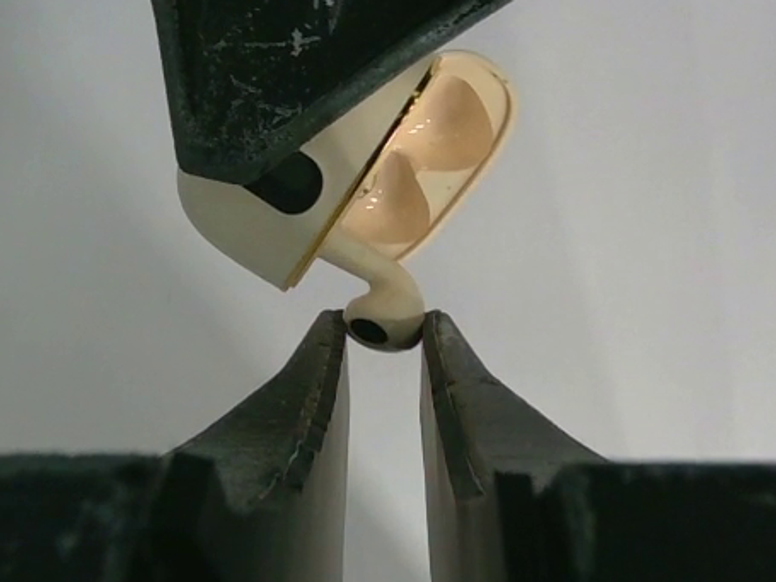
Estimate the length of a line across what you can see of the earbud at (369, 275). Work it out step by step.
Actual span ≈ 2.3 cm
Opposite edges: (354, 236), (398, 348)
Apparent span = √((398 − 354)² + (348 − 236)²) = 120 px
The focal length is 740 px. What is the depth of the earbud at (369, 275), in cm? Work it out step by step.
Distance from the camera = focal length × actual span / apparent span = 740 × 2.3 / 120 = 14.2 cm
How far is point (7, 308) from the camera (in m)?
0.561
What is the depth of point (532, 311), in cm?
59.5
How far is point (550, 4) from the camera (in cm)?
57.3
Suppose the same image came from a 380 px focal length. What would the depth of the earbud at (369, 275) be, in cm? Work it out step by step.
Distance from the camera = focal length × actual span / apparent span = 380 × 2.3 / 120 = 7.3 cm
